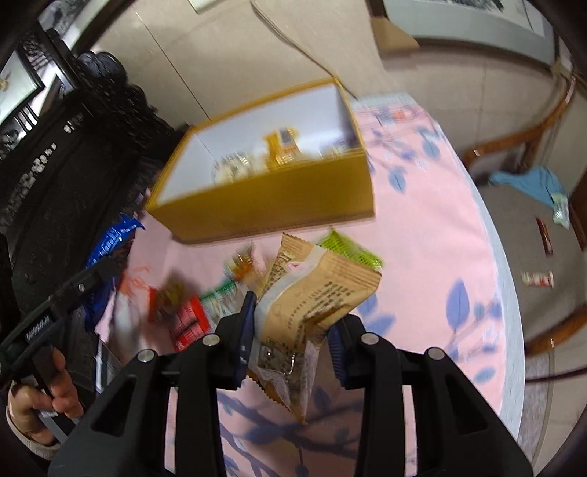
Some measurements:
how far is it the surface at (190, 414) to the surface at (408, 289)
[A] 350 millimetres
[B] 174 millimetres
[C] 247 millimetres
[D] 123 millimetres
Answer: C
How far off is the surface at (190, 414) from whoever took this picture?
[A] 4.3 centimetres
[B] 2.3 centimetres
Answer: A
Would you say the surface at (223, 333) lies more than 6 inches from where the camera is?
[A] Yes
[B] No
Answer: B
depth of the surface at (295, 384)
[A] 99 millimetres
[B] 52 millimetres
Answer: A
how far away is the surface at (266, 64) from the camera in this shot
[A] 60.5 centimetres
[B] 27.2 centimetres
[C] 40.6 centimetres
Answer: C
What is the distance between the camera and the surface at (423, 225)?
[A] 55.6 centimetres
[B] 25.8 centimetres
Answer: B
